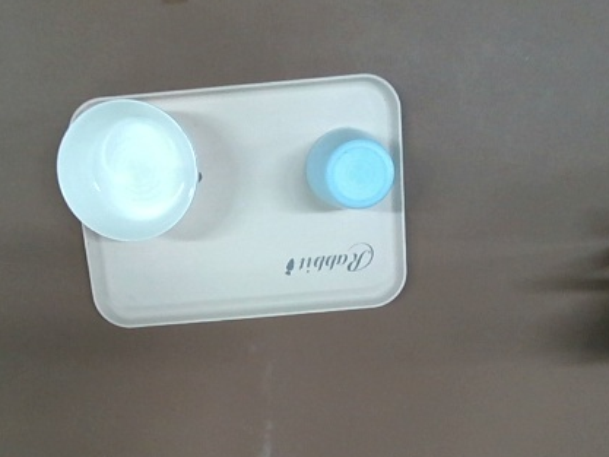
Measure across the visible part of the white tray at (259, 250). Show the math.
Actual span ≈ 22.0 cm
Edge pixels: (234, 87), (254, 315)
Span in the image = √((254 - 234)² + (315 - 87)²) = 229 px
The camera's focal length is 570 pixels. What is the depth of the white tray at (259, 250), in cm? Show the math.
Distance from the camera = focal length × actual span / span in the image = 570 × 22.0 / 229 = 54.8 cm
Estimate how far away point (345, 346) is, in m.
0.575
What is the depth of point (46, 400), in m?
0.588
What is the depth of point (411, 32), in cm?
51.2
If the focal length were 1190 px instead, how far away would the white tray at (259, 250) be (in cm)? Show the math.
Distance from the camera = focal length × actual span / span in the image = 1190 × 22.0 / 229 = 114.3 cm
